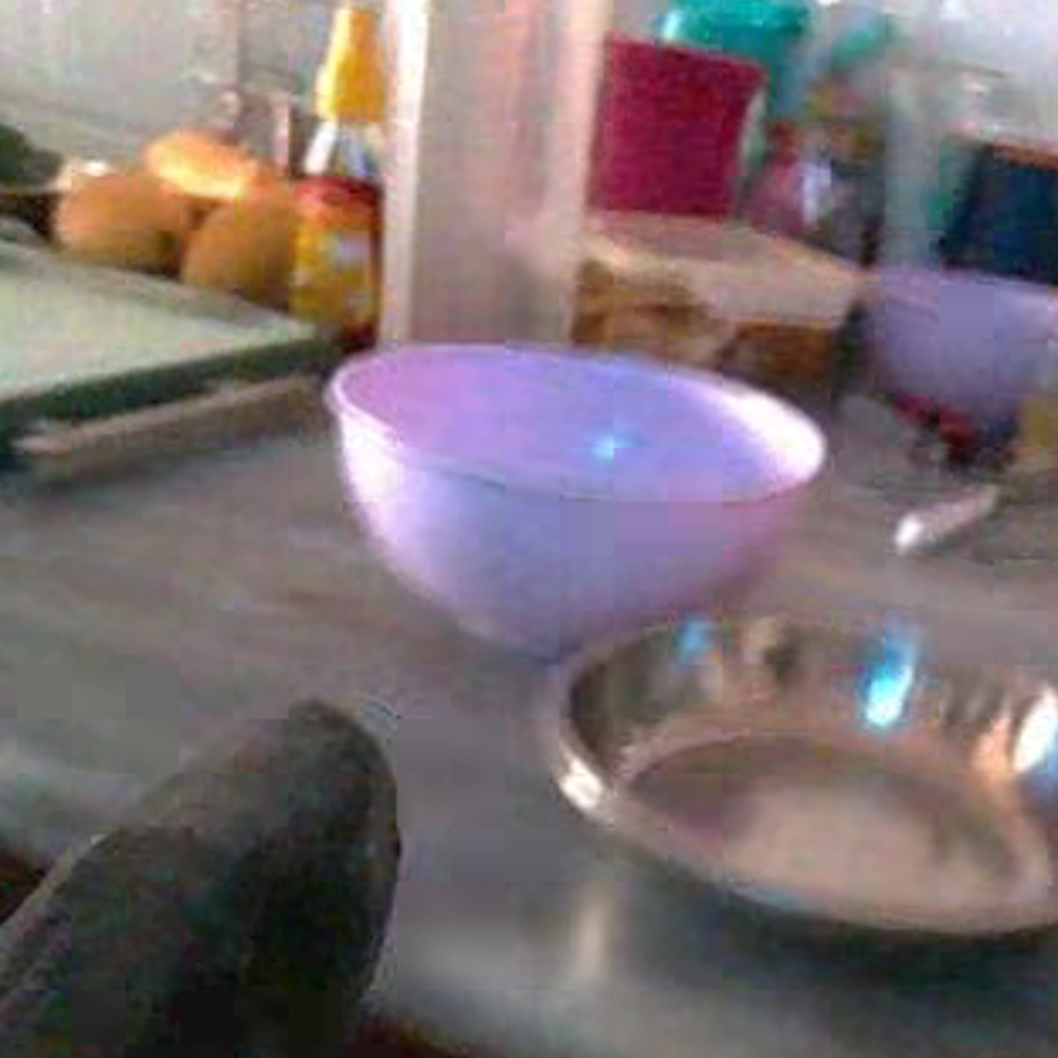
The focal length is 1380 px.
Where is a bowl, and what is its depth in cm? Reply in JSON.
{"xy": [567, 496], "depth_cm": 32.9}
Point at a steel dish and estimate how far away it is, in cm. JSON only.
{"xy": [846, 778], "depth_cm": 34.0}
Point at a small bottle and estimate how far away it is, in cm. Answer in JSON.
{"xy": [1049, 405], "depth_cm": 63.9}
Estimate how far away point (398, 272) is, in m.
0.551
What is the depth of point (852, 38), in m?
0.800
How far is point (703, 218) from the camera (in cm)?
72.9
